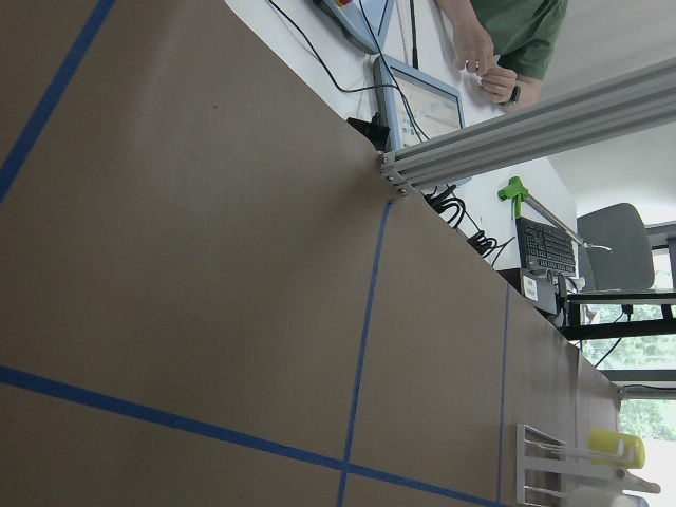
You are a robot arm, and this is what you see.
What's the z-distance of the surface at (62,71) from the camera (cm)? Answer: Looks like 37.1 cm.
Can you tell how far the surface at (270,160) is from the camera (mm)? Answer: The depth is 523 mm.
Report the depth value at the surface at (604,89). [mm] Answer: Maybe 496 mm.
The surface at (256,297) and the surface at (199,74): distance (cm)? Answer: The distance is about 22.0 cm.
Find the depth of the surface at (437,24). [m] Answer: About 1.139 m from the camera.
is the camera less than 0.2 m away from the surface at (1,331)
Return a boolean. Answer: False
